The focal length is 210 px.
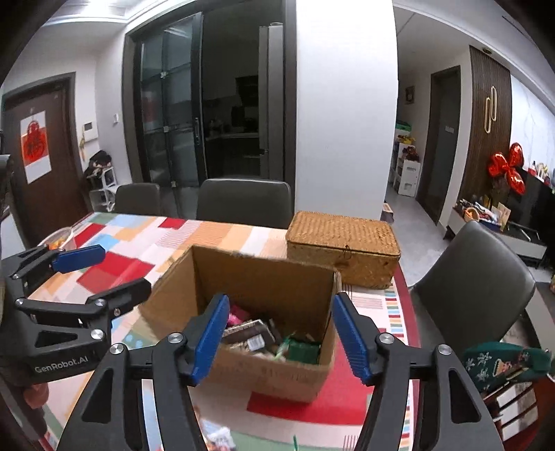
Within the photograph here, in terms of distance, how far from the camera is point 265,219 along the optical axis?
2.495 feet

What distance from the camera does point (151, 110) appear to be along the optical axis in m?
1.36

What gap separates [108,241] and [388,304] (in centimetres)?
89.8

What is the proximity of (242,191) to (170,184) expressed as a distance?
1.33 m

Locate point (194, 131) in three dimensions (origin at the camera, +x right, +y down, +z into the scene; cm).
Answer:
(-66.0, -81.9, 139.0)

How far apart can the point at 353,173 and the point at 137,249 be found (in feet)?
3.98

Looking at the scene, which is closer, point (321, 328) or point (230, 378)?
point (230, 378)

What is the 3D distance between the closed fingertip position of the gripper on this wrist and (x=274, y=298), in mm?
212

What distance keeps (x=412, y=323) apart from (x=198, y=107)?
1720 mm

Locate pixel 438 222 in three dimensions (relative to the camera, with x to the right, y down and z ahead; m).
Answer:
(2.006, -0.215, 2.180)

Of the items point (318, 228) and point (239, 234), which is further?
point (239, 234)

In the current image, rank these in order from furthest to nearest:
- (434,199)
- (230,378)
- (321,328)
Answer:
(434,199), (321,328), (230,378)

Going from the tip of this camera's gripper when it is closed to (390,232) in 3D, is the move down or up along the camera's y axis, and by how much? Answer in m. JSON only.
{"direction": "up", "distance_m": 0.051}

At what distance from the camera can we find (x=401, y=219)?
233.4 cm

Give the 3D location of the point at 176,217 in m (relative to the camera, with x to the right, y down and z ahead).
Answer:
(-1.025, -0.217, 1.922)

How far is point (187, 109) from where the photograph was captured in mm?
1318

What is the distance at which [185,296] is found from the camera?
31.5 cm

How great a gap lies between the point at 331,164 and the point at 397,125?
2.94 m

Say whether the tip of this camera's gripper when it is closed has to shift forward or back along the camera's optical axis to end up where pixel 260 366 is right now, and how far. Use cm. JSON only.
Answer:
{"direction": "forward", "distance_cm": 5.0}

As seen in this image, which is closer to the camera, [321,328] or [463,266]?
[321,328]

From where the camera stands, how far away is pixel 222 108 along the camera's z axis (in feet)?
4.58

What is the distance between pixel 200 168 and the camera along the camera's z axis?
155.0 cm

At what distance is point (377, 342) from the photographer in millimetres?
74

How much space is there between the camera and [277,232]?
64.3cm

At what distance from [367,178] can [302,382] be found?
1.29m

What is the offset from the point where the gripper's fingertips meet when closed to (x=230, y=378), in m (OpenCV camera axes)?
(-0.069, 0.152, 0.109)

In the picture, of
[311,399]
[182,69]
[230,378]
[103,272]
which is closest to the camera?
[311,399]
